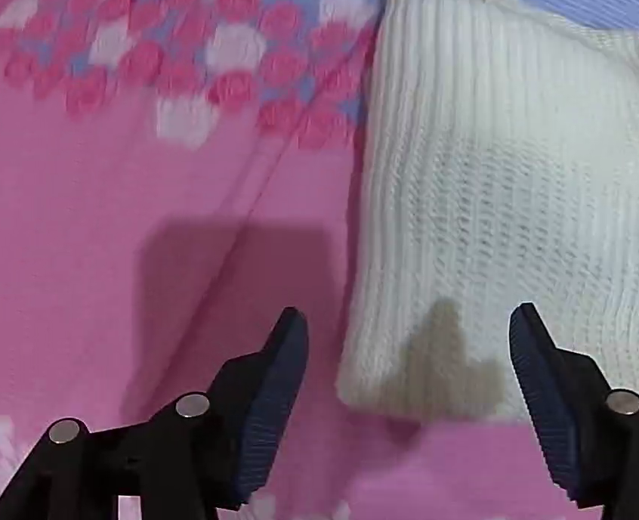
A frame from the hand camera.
Operator: the depth at the floral bedspread near (31, 193)? Use cm.
Robot: I'd estimate 22.2 cm.
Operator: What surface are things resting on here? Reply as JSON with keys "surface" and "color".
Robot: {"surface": "patterned fabric", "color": "mostly pink"}
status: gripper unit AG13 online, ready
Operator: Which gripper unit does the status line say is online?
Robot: AG13
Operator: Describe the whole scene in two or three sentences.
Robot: A white knitted textile lies on the right, on top of pink cloth that has a cluster of pink and white roses on blue at the upper left. Two black gripper fingers with ridged pads come in from the bottom corners, and their shadows fall on the fabric. A bit of blue striped material shows at the top right.
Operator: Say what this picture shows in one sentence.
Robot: Two black gripper fingers are open over a white ribbed knit item lying on pink fabric with a floral pattern.
